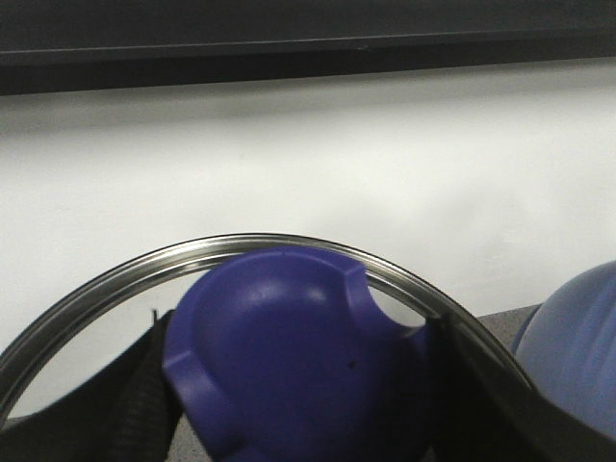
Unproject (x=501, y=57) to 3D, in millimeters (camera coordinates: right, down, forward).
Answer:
(123, -98, 303)

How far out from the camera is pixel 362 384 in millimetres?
101

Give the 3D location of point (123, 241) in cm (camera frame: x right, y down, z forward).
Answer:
(-13.6, 2.1, 35.0)

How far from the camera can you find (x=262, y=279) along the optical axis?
0.114 meters

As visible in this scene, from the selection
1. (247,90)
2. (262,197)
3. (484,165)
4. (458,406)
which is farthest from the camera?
(484,165)

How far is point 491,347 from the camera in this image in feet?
0.552

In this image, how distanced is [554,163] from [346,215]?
0.209 metres

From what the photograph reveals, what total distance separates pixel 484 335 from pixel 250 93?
22.5 centimetres

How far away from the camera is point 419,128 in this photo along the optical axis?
38.3cm

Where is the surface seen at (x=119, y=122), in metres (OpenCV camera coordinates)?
(-0.122, -0.057, 0.308)

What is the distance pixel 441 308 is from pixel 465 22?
0.604 ft

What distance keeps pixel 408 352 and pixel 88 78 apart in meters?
0.206

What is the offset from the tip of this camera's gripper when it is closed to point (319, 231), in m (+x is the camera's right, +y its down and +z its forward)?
(0.009, -0.016, 0.286)

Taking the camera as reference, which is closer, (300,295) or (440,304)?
(300,295)

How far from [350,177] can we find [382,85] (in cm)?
7.6

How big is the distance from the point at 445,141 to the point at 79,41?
283 millimetres

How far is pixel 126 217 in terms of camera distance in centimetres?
34.1

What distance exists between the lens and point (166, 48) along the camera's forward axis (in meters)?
0.230

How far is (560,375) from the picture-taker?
6.70 inches

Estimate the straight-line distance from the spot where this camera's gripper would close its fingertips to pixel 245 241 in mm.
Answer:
82

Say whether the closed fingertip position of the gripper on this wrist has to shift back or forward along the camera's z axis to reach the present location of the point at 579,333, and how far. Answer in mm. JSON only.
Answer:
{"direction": "forward", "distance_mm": 84}

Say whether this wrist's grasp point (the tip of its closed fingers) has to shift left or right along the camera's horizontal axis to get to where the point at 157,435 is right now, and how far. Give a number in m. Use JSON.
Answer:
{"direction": "left", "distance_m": 0.028}

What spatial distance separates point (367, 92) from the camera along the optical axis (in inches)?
13.91

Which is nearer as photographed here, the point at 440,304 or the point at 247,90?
the point at 440,304

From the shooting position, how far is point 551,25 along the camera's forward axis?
0.296 metres

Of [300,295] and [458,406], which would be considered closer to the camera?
[458,406]

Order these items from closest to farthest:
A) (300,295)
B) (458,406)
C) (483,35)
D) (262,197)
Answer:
(458,406) < (300,295) < (483,35) < (262,197)
